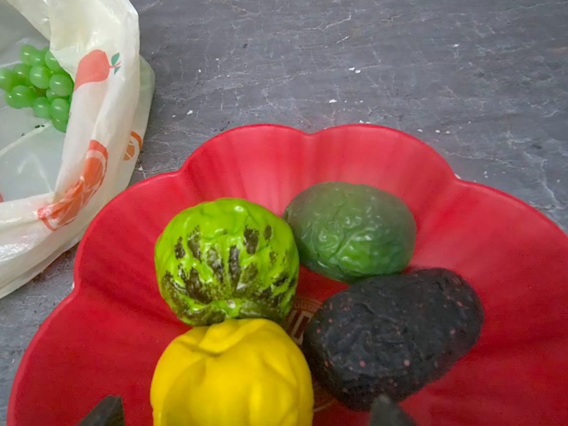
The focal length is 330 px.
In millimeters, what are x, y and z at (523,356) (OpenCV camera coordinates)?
(106, 61, 161)

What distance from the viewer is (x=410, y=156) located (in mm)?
209

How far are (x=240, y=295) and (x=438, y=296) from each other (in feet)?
0.29

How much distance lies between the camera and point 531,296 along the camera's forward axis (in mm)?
168

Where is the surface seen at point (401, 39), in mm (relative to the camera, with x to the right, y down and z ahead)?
(124, -175, 381)

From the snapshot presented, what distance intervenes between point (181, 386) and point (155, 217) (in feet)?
0.37

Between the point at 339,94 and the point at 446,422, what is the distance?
261 millimetres

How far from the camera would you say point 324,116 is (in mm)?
312

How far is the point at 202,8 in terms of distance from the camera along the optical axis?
1.505 ft

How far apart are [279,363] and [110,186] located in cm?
16.6

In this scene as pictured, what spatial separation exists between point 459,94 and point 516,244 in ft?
0.62

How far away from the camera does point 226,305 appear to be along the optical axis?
0.508 feet

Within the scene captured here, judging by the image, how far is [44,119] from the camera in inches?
12.89

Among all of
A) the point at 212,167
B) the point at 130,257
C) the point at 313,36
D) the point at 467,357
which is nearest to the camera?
the point at 467,357

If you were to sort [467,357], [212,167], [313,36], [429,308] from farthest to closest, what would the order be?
[313,36] > [212,167] > [467,357] > [429,308]

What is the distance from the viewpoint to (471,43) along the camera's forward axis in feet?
1.21

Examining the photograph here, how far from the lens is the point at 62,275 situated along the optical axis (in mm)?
222

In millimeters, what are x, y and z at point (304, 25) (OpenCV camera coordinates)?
(21, -211, 411)

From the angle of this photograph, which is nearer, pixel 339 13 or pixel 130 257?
pixel 130 257

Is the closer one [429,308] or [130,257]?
[429,308]

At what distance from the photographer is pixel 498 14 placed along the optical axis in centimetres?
40.0

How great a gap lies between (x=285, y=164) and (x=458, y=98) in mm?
190
